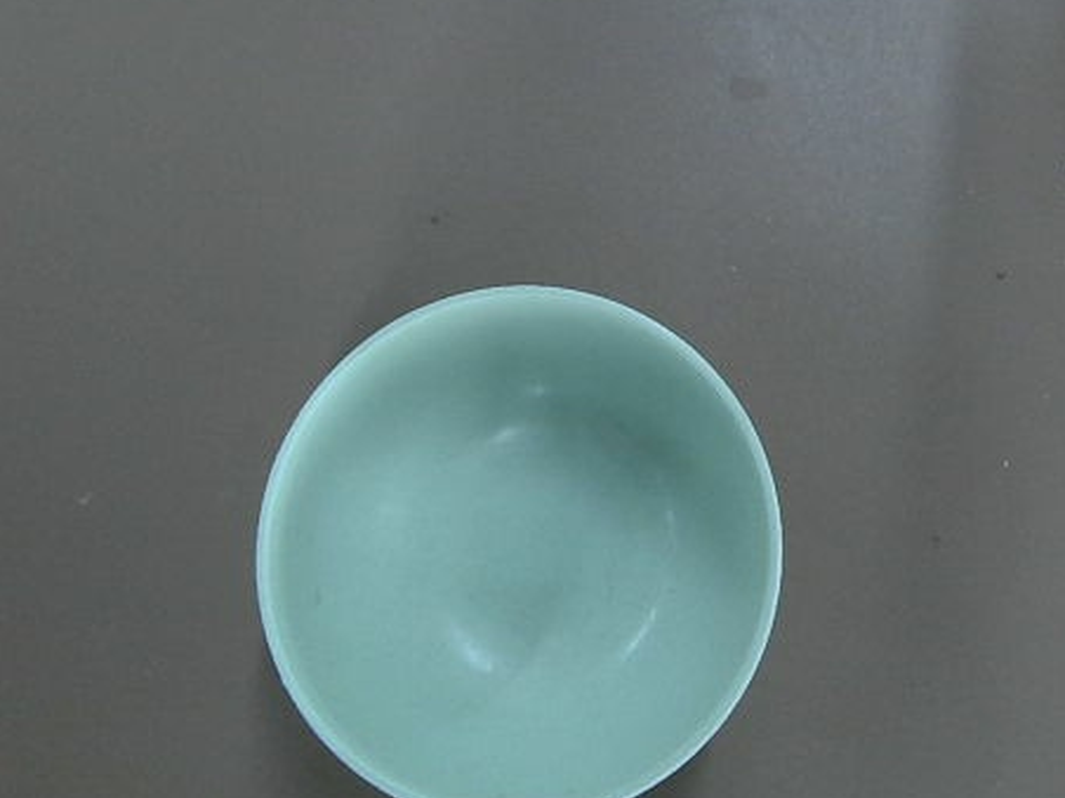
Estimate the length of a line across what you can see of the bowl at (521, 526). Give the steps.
Real size ~ 13.4 cm
Edge pixels: (258, 556), (781, 556)
Apparent size = 781 - 258 = 523 px
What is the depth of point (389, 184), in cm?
35.9
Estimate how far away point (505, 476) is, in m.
0.333
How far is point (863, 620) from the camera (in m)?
0.328
